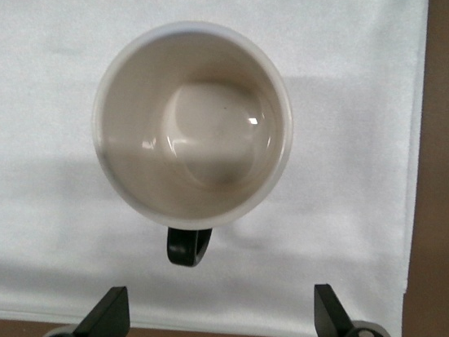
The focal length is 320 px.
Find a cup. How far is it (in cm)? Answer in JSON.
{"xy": [193, 114], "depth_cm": 22.8}
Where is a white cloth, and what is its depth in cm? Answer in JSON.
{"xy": [63, 239], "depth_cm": 24.2}
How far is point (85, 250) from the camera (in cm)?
24.0
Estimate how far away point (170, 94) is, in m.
0.222
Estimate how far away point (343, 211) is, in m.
0.220
